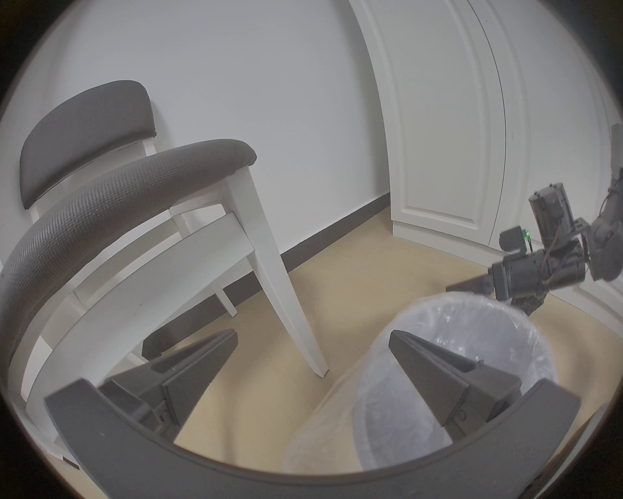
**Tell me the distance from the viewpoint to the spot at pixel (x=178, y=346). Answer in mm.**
452 millimeters

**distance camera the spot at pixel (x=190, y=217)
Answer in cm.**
41.7 centimeters

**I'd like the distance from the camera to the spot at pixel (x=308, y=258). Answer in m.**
0.738 meters

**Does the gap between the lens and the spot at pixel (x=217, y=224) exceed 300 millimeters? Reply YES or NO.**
NO

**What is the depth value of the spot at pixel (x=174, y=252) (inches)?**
3.7 inches

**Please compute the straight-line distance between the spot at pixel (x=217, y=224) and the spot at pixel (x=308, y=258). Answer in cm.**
62.4 centimeters

